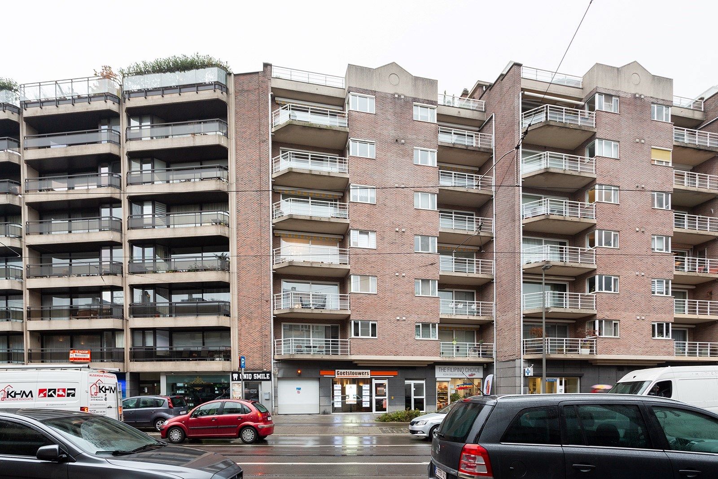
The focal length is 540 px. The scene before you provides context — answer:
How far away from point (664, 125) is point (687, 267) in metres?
9.67

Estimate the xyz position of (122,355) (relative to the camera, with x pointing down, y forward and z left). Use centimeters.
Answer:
(698, 3234, 1422)

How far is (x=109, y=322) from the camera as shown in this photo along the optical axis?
1265 inches

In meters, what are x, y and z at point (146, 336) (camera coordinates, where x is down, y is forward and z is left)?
(5.92, 32.88, 12.97)

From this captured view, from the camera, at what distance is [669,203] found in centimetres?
3544

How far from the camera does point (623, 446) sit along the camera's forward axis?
20.1 ft

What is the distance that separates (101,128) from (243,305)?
1503 centimetres

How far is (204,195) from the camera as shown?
1310 inches

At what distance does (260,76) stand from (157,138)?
24.2 ft

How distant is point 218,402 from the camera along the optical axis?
18.6 metres

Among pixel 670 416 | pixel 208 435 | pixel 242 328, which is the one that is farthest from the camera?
pixel 242 328

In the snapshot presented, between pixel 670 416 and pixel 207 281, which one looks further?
pixel 207 281

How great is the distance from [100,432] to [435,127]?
3074cm

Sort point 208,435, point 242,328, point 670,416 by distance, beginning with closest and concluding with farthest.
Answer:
point 670,416 → point 208,435 → point 242,328

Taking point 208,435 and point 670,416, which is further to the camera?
point 208,435

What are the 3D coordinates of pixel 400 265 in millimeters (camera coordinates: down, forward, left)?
(1590, 32906, -2509)

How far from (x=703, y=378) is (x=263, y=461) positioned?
40.6 feet

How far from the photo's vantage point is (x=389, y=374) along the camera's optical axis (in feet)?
107

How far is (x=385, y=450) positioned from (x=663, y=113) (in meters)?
31.8

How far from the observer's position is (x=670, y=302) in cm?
3416

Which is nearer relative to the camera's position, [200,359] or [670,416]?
[670,416]

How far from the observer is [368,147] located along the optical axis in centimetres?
3353

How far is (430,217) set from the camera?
34.0 m
